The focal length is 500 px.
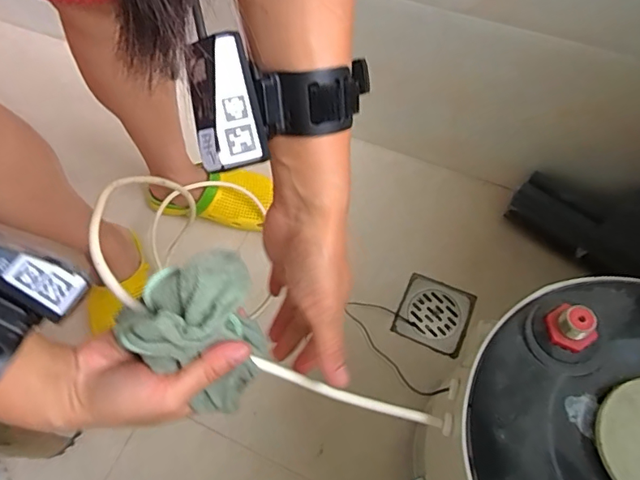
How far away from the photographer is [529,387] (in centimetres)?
34.0

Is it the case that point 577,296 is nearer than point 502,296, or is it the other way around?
point 577,296

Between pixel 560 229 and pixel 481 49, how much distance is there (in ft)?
0.977

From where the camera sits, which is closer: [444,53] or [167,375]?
[167,375]

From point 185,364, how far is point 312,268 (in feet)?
0.318

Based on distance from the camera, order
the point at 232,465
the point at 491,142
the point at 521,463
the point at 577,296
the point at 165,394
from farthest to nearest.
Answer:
1. the point at 491,142
2. the point at 232,465
3. the point at 577,296
4. the point at 521,463
5. the point at 165,394

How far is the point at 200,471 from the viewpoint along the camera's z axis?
68.3cm

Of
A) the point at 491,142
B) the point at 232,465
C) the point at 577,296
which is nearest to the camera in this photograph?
the point at 577,296

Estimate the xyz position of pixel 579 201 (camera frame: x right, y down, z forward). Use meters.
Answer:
(0.370, -0.055, 0.715)

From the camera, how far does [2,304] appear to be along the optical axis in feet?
0.942

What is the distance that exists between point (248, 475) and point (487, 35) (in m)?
0.646

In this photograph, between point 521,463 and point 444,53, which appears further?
point 444,53

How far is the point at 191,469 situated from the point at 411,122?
1.937 ft

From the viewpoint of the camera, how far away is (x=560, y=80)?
2.074ft

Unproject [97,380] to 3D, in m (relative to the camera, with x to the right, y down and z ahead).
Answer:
(-0.133, 0.084, 0.297)

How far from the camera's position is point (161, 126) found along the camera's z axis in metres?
0.681

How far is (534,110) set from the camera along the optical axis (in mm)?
684

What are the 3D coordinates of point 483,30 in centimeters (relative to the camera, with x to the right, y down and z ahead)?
(20.1, -25.7, 60.8)

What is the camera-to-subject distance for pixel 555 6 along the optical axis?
553 millimetres

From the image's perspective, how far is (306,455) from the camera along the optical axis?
67.6 cm

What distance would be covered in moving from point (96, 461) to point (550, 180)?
76.8 centimetres

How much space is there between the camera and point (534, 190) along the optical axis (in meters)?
0.738

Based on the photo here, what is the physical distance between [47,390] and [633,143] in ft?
2.251
